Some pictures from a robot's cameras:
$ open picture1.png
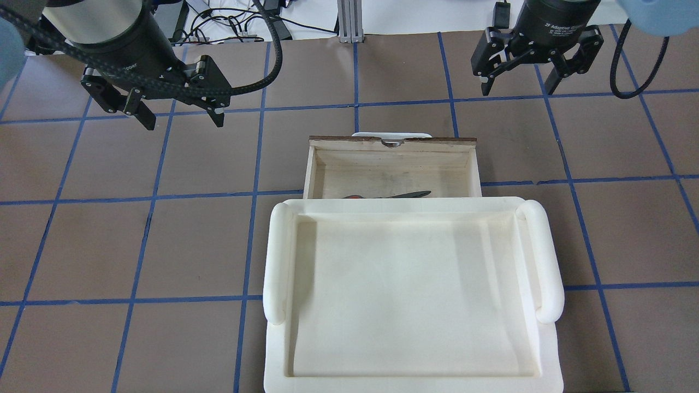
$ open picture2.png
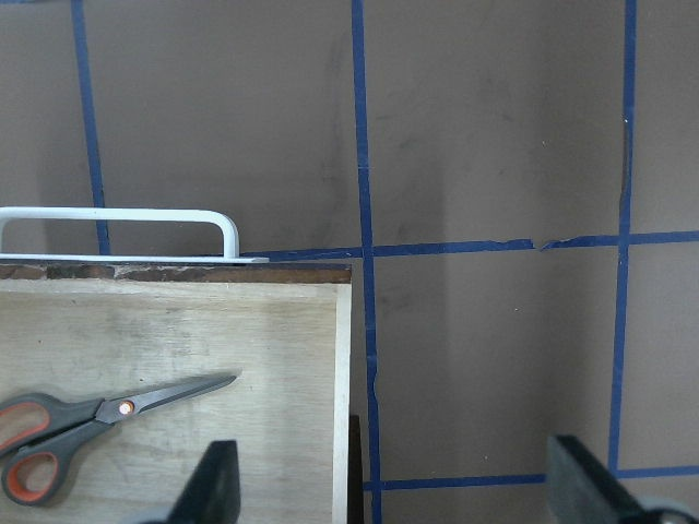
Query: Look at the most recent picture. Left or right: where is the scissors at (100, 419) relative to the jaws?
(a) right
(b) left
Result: b
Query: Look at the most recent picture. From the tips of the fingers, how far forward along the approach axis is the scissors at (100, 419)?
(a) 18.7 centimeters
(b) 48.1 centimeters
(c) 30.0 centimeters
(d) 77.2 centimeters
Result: a
